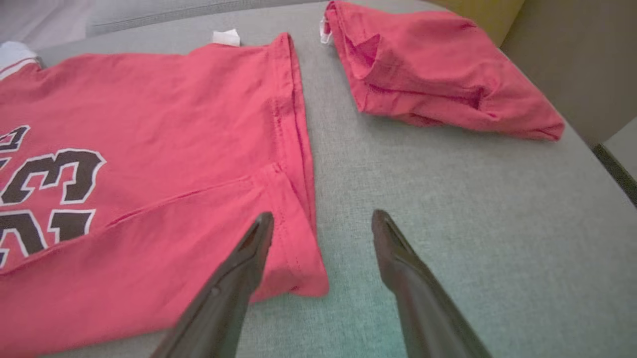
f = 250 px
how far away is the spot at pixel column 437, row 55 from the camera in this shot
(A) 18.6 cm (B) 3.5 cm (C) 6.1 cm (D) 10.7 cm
A
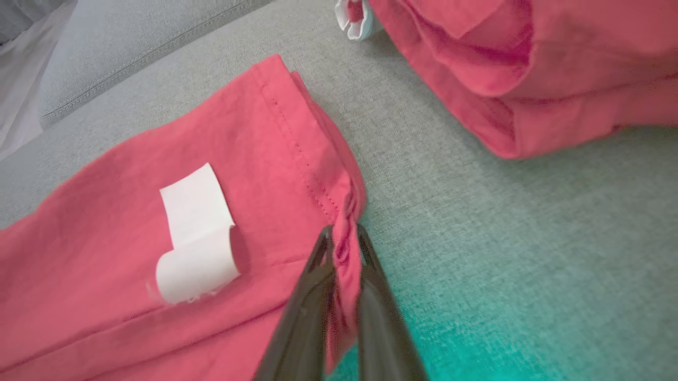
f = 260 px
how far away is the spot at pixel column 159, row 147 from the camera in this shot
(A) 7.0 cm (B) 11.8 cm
B
